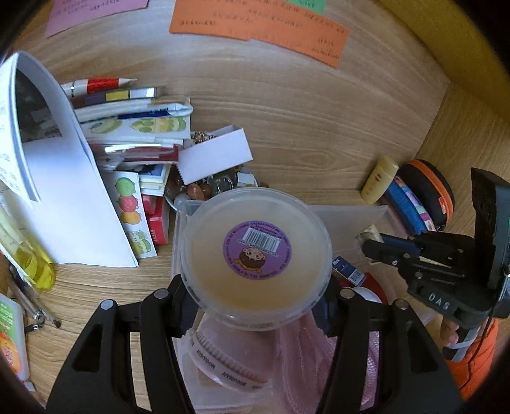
Judging by the image, how wide do you think the white box at <213, 156> is? Measure in meters. Digits only.
0.033
Tell me which of the white box at <213, 156> and the purple barcode sticker at <256, 250> sits nearer to the lens.
purple barcode sticker
How distant is the purple barcode sticker at <256, 250> from the white ribbed-lid jar at <222, 360>? Measure in meters. Digits only.
0.072
What's the z-distance of the translucent round jar at <255, 222> from the camera? Measure in meters. Digits only.
0.086
Please estimate the real-world length of the white box at <213, 156>, taking its longest visible dimension. Measure in meters. Digits only.
0.071
